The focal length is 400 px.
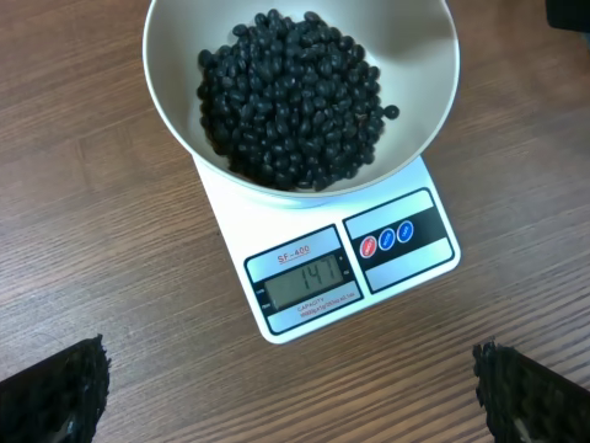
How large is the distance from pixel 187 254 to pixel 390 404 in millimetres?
179

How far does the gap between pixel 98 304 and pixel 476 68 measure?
34.7 cm

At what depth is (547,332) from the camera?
29.2 centimetres

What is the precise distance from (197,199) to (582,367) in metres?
0.311

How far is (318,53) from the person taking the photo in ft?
0.858

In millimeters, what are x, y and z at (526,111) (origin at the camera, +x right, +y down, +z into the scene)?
(192, -91, 324)

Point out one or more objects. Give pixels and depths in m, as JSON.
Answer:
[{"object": "grey display", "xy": [304, 277], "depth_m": 0.272}, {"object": "scale", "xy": [401, 246], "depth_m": 0.279}, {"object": "bowl", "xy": [430, 100], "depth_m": 0.227}]

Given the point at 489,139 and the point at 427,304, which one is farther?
the point at 489,139

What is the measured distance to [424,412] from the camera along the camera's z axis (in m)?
0.277

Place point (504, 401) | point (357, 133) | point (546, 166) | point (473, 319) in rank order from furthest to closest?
point (546, 166) → point (473, 319) → point (357, 133) → point (504, 401)

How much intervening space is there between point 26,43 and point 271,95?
215mm

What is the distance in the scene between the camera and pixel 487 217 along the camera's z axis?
0.306 metres

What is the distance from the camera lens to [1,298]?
0.277 m

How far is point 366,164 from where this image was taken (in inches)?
10.07

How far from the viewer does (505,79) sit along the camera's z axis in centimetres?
32.9

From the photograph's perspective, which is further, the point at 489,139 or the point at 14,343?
the point at 489,139

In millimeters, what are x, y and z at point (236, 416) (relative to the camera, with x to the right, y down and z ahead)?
(-40, 133, 271)

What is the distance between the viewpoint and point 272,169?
244 mm
